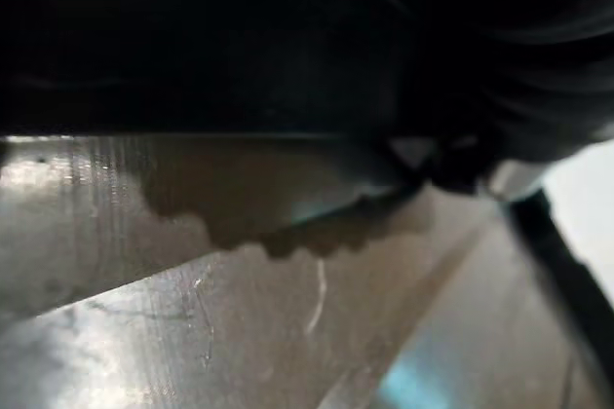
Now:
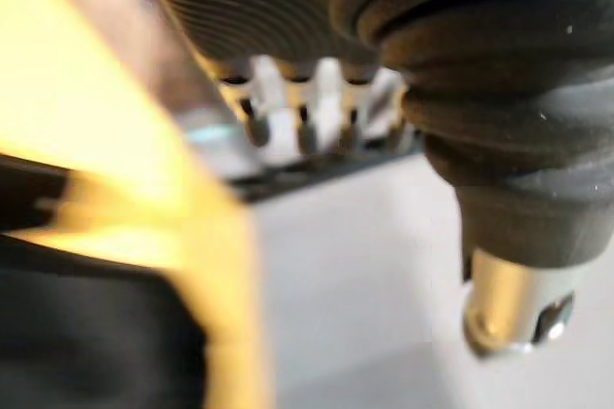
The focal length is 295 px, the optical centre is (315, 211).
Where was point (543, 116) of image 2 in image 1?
moved
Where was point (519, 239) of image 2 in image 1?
on the gripper
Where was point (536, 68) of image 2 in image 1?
on the gripper
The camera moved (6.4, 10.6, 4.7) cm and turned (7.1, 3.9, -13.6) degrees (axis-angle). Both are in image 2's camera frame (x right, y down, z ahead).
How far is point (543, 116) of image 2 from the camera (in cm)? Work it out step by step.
Match in image 1: it moved, so can't triangulate
Depth ≈ 5.7 cm
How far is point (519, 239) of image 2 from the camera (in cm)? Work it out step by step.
Match in image 1: it moves with the camera, so can't triangulate
Depth ≈ 7.8 cm
